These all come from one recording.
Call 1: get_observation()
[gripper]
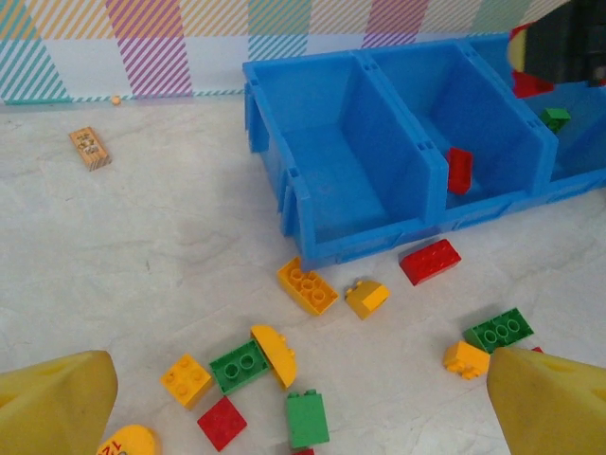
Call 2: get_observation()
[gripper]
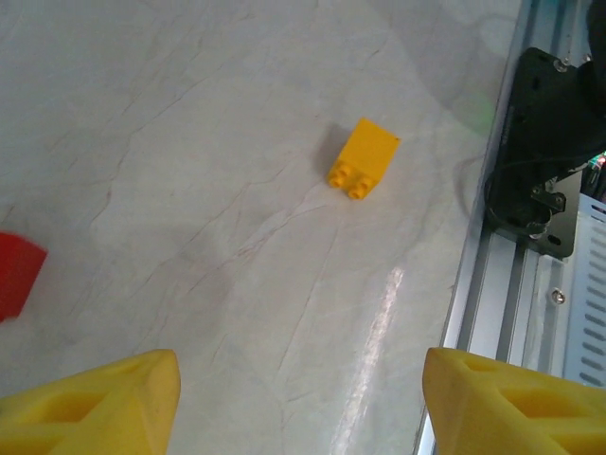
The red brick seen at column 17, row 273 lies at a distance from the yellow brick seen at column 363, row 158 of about 0.209 m.
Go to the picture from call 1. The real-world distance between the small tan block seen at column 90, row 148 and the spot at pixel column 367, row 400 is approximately 0.436 m.
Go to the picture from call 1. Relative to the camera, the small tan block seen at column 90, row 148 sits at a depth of 0.463 m.
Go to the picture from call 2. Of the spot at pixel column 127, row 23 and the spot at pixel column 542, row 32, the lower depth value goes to the spot at pixel column 127, row 23.
